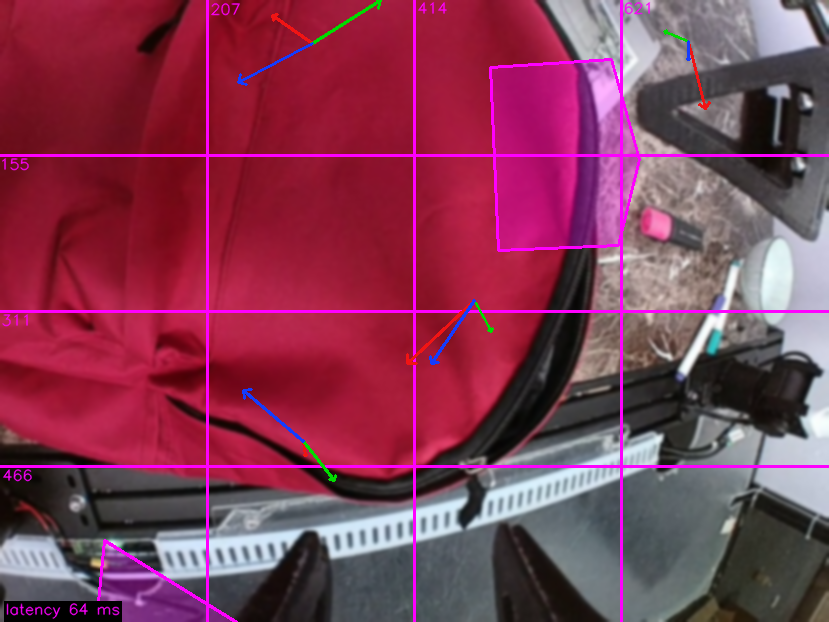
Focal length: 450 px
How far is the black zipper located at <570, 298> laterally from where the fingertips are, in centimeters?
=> 6.1 cm right
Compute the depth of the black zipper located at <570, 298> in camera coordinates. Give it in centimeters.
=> 16.3 cm
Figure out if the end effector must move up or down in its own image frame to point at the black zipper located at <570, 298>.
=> up
